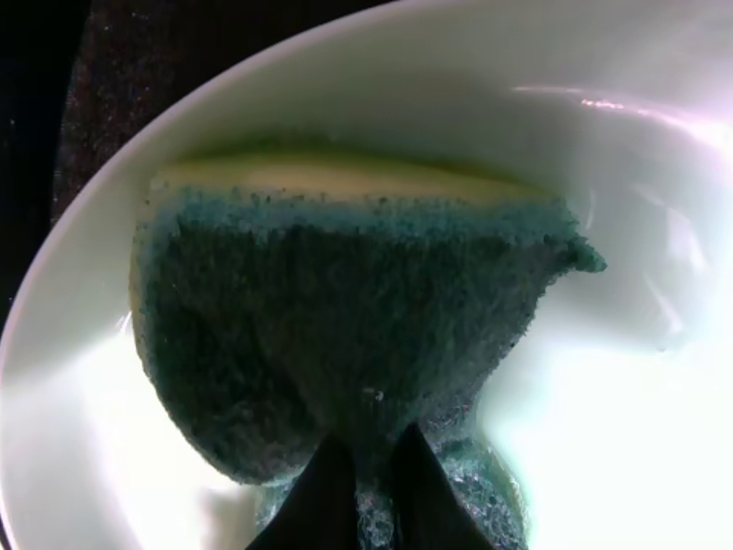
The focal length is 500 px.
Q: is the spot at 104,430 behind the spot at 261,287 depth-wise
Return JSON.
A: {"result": true}
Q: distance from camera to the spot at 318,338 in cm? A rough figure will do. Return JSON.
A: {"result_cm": 7}
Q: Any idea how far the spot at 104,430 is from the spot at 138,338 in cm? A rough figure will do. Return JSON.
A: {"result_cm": 4}
